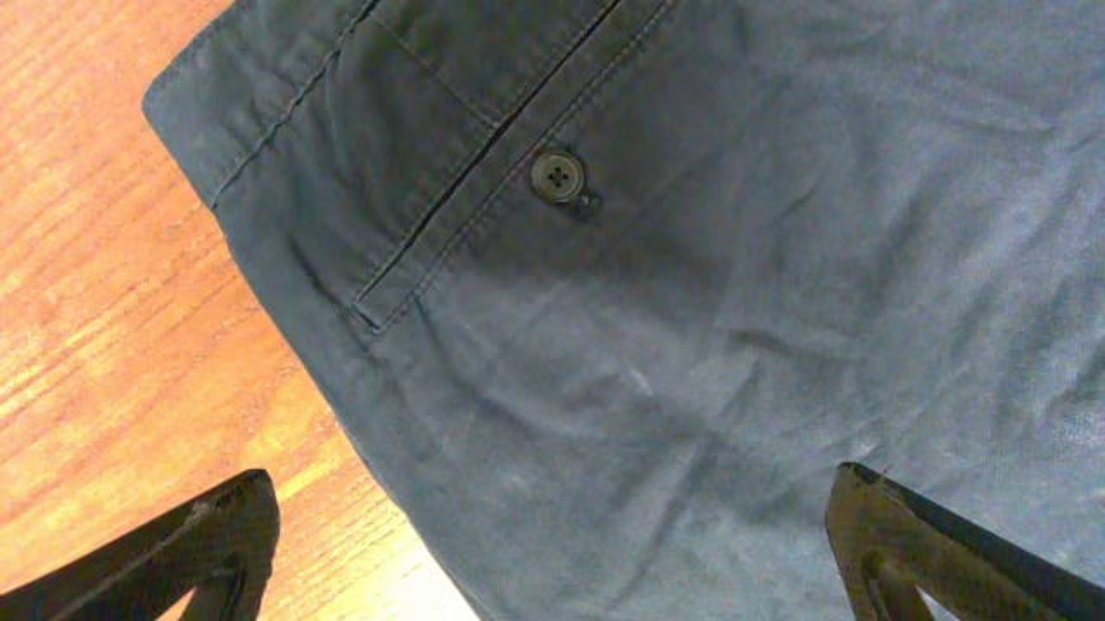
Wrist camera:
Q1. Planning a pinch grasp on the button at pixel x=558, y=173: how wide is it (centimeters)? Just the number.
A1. 1.5

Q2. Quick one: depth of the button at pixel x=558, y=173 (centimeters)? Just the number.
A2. 16.4

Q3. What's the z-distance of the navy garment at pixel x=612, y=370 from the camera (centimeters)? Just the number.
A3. 16.6

